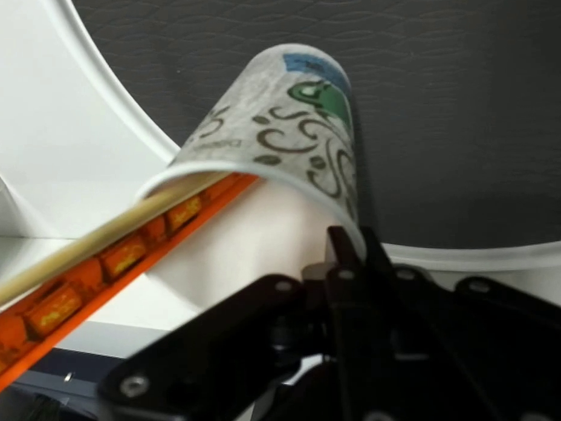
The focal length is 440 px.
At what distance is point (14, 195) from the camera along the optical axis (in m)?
0.49

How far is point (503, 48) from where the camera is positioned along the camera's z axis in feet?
0.77

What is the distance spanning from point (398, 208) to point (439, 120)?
8.1 cm

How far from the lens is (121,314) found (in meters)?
0.46

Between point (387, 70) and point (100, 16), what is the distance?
179 mm

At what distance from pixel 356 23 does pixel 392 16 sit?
0.02 metres

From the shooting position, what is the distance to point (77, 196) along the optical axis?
0.46 meters

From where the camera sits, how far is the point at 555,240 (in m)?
0.32

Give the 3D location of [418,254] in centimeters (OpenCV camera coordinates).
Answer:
(11.0, 3.5, 36.0)

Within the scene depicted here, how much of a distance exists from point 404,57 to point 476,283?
0.17 metres

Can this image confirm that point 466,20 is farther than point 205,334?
Yes

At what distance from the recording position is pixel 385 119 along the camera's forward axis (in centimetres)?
27.9

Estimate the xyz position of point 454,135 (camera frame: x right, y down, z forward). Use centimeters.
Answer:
(10.7, -4.6, 27.6)

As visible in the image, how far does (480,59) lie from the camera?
0.24 metres

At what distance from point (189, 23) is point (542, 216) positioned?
0.26 metres

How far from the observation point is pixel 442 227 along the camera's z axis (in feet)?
1.10

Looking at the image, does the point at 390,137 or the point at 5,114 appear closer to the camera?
the point at 390,137

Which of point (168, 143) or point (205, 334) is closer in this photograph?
point (205, 334)

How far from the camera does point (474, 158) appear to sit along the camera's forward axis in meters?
0.28

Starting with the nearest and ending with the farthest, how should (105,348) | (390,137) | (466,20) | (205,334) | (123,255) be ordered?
(205,334) < (123,255) < (466,20) < (390,137) < (105,348)

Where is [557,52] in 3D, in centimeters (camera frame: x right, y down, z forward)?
(14.0, -8.0, 22.9)

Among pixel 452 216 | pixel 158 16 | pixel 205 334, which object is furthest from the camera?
pixel 452 216

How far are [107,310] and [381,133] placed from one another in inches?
13.45
